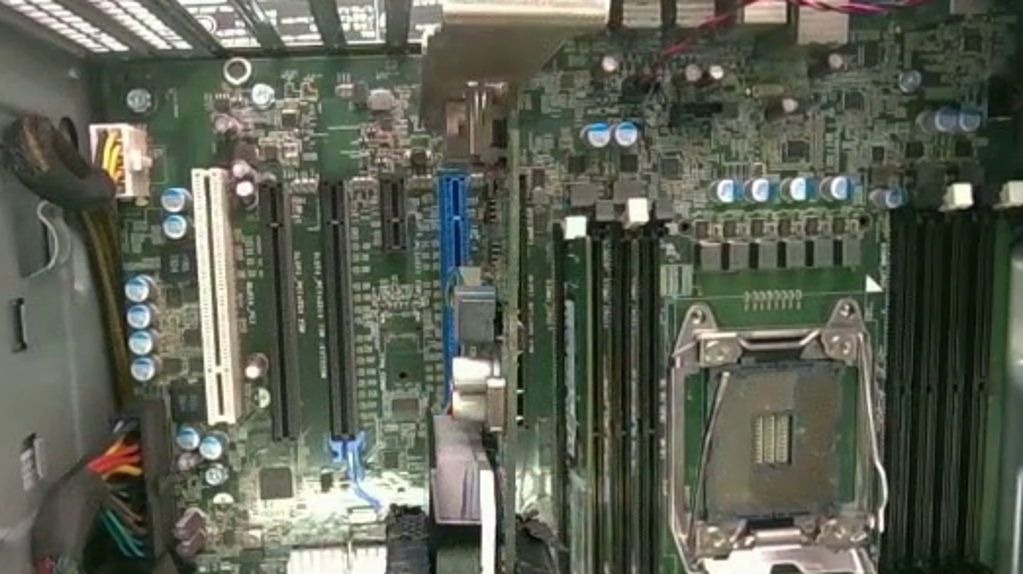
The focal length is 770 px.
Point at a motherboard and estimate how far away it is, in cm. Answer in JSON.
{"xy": [737, 236], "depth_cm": 27.5}
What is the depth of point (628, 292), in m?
0.273
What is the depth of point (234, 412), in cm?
26.0
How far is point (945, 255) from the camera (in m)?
0.279
